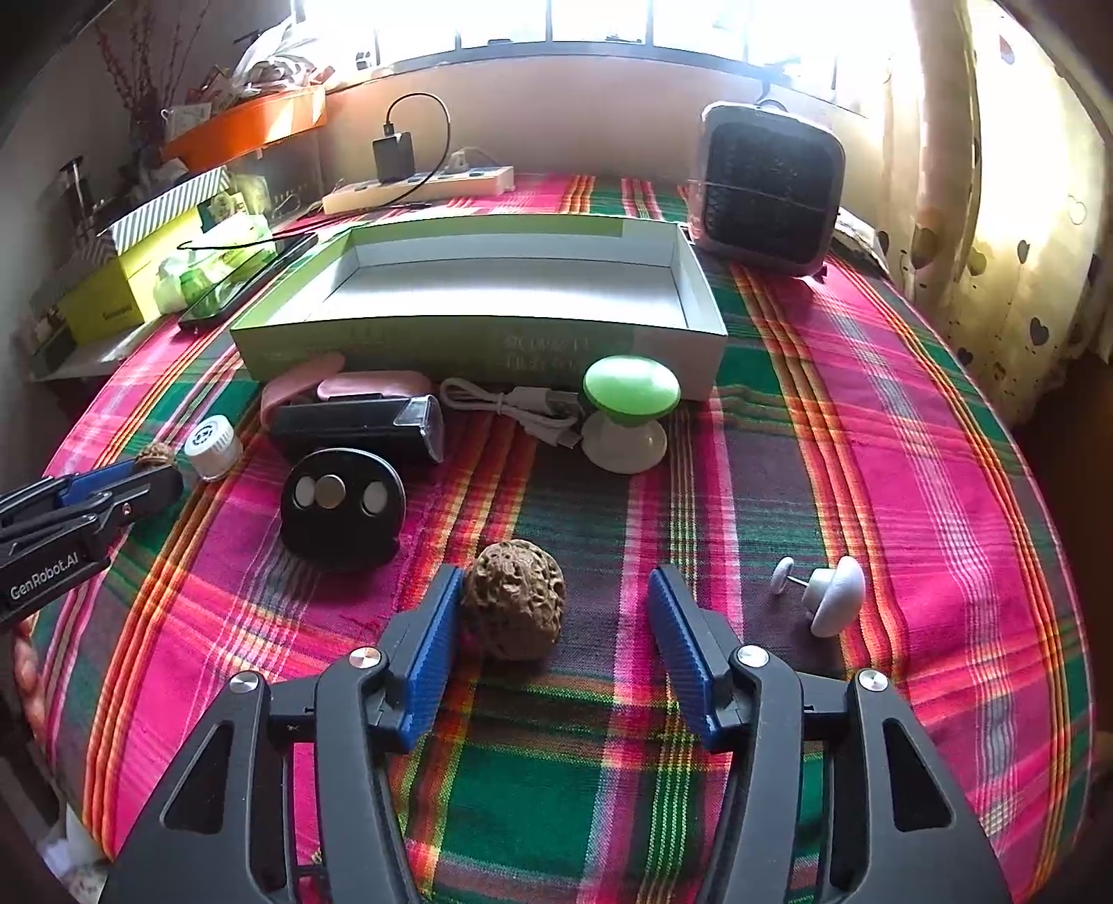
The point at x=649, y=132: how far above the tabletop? Approx. 7.2 cm
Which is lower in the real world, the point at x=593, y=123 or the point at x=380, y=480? The point at x=380, y=480
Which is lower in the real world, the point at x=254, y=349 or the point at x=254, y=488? The point at x=254, y=488
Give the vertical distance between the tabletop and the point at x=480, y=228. Approx. 2.6 cm
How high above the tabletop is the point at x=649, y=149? Approx. 4.5 cm
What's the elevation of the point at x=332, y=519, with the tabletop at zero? Approx. 1.6 cm
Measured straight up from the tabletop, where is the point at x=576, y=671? Approx. 0.0 cm
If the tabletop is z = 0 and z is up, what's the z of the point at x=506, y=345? Approx. 2.4 cm
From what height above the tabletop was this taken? Approx. 12.0 cm
